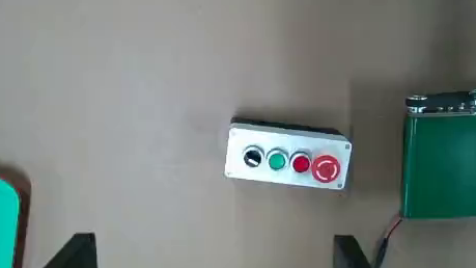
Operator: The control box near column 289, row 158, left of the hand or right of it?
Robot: Right
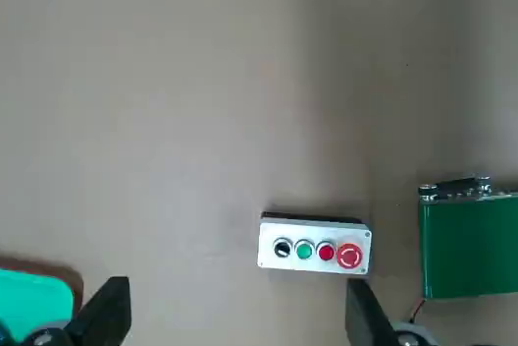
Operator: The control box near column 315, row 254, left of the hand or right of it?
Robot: Right
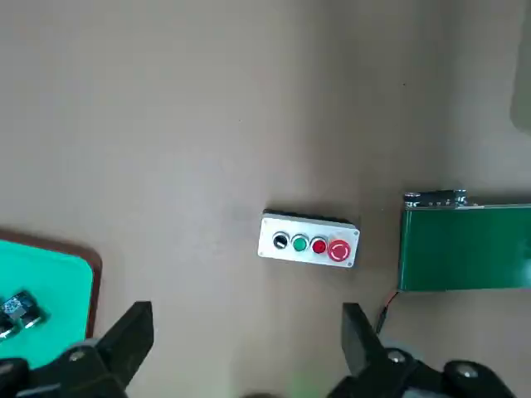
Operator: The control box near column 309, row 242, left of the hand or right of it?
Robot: Right
